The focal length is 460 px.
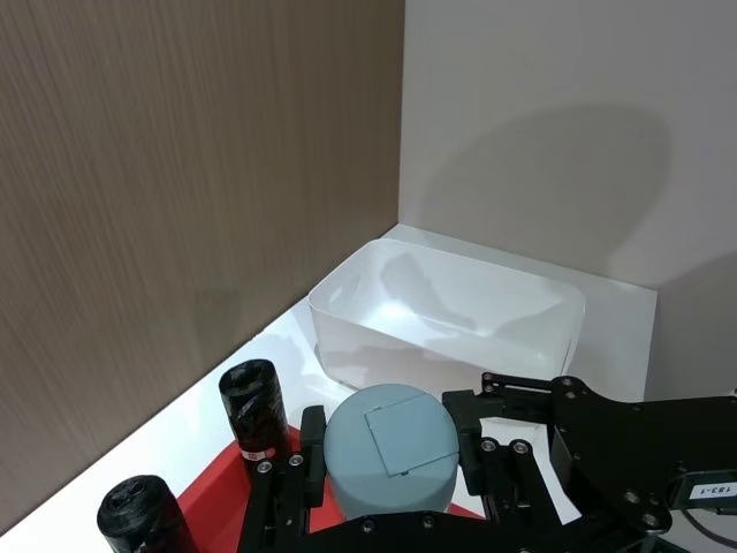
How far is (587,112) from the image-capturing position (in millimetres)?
689

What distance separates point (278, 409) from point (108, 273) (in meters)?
0.221

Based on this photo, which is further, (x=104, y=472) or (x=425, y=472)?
(x=104, y=472)

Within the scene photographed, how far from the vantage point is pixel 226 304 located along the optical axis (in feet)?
1.954

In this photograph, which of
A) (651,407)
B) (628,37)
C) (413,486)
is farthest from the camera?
(628,37)

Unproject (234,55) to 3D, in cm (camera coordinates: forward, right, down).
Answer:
(49.6, -15.0, -23.6)

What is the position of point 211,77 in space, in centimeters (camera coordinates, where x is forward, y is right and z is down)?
(47.8, -16.9, -20.4)

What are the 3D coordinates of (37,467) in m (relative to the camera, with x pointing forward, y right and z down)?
(0.433, -0.321, 0.190)

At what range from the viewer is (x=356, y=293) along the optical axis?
25.72 inches

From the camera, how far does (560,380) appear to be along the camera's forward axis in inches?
9.55

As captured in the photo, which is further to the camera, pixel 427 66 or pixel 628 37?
pixel 427 66

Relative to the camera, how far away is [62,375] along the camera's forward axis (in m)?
0.429

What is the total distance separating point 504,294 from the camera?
0.611 metres

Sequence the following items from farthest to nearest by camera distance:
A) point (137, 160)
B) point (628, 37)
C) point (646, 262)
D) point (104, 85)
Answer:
point (646, 262), point (628, 37), point (137, 160), point (104, 85)

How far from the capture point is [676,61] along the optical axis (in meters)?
0.607

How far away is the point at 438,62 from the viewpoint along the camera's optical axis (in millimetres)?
773

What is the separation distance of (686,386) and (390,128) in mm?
709

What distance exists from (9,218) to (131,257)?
11.4 cm

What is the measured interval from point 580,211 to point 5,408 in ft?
2.625

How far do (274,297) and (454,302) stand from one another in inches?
10.49

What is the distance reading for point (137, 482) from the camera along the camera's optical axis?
290 mm

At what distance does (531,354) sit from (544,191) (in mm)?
306

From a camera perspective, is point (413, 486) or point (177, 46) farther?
point (177, 46)
